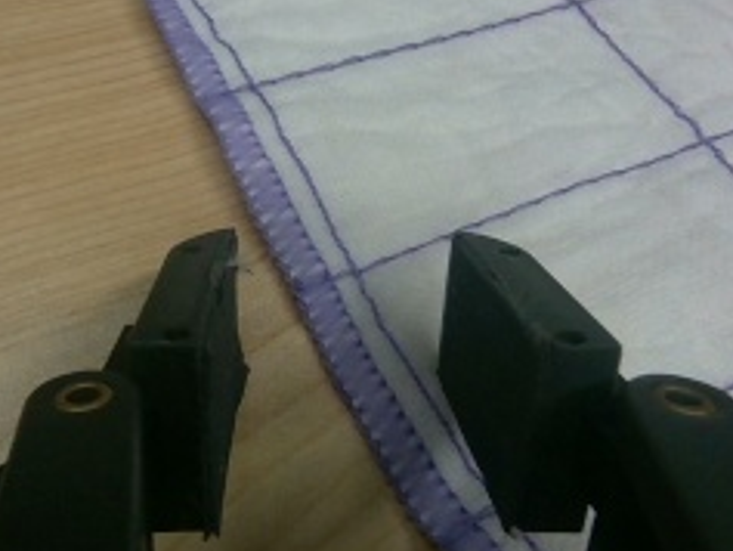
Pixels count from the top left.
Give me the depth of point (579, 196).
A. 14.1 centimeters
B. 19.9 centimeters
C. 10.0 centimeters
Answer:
A. 14.1 centimeters
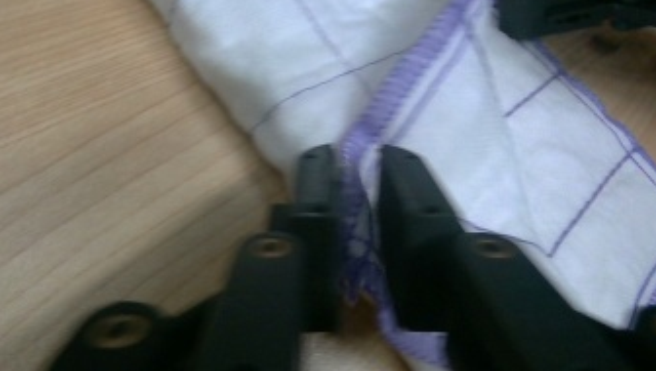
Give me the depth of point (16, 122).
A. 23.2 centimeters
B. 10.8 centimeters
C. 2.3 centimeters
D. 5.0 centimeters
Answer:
B. 10.8 centimeters
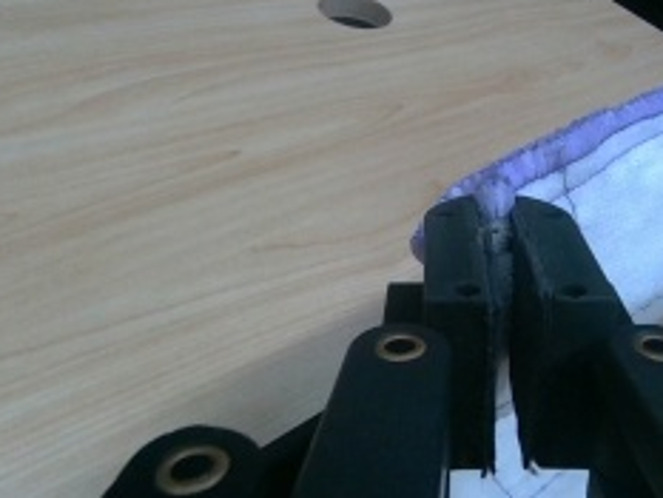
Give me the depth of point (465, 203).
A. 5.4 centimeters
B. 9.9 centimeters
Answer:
B. 9.9 centimeters
